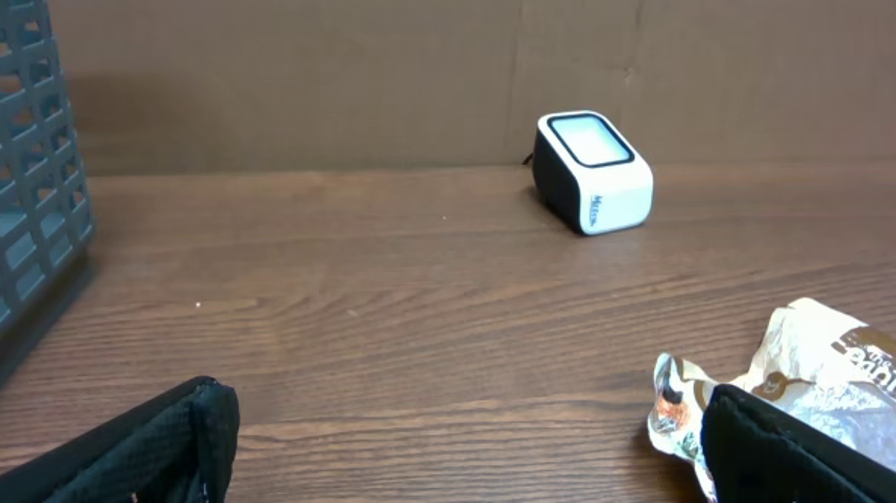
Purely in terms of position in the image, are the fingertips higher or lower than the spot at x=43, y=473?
In the image, the fingertips appear higher than the spot at x=43, y=473.
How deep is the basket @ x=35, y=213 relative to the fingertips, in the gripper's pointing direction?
Around 214 millimeters forward.
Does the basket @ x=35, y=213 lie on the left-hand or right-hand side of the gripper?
Left for the basket @ x=35, y=213.
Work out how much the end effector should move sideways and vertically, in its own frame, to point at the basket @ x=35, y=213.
Go 276 millimeters left and 55 millimeters down.
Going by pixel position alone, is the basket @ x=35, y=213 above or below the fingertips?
The basket @ x=35, y=213 appears above the fingertips in the image.
